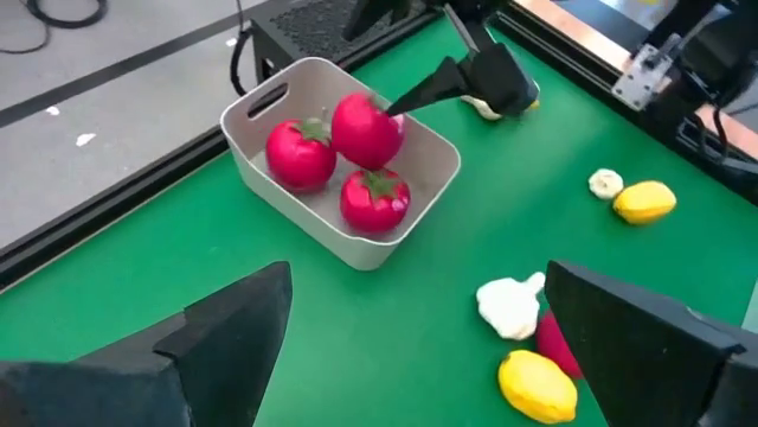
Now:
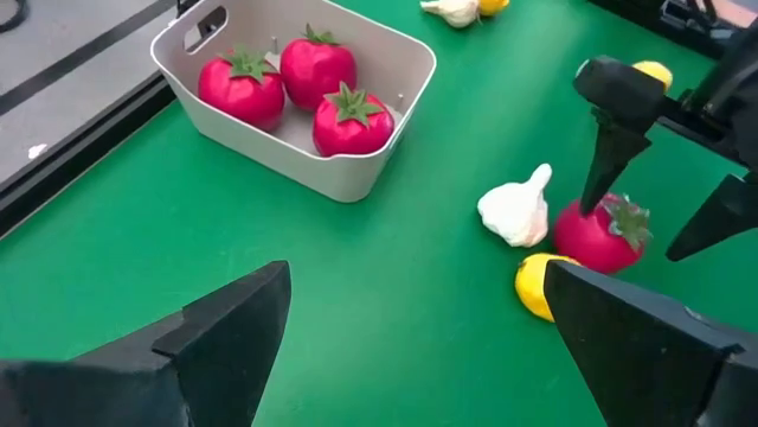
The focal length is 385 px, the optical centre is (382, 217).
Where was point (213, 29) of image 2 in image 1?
[274, 99]
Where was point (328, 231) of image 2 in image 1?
[339, 294]
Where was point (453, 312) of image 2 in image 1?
[436, 390]
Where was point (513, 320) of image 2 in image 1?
[490, 408]
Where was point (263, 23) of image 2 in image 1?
[318, 96]
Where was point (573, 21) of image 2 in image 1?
[597, 128]
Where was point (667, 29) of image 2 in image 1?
[683, 149]
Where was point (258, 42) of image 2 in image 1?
[309, 112]
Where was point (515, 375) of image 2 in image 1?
out of view
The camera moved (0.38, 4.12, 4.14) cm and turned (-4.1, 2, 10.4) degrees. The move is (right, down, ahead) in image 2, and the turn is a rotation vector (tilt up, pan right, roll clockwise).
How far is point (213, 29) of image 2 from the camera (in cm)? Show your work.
Match in image 1: (274, 99)
Lens distortion: small
Without the rotation = (274, 99) rotated by (4.1, -2, -10.4) degrees = (234, 90)
Shift in y = 90 - 29 = 61 px
Pixels from centre = 90 - 217 = -127 px
Depth = (focal length * move down - pixels from centre * move ahead) / shift = (385 * 4.12 - (-127) * 4.14) / 61 = (1586.2 - (-525.78)) / 61 = 2111.98 / 61 = 34.6 cm
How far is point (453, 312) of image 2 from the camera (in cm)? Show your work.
Match in image 1: (436, 390)
Lens distortion: small
Without the rotation = (436, 390) rotated by (4.1, -2, -10.4) degrees = (448, 346)
Shift in y = 346 - 312 = 34 px
Pixels from centre = 346 - 217 = 129 px
Depth = (focal length * move down - pixels from centre * move ahead) / shift = (385 * 4.12 - 129 * 4.14) / 34 = (1586.2 - 534.06) / 34 = 1052.14 / 34 = 30.9 cm
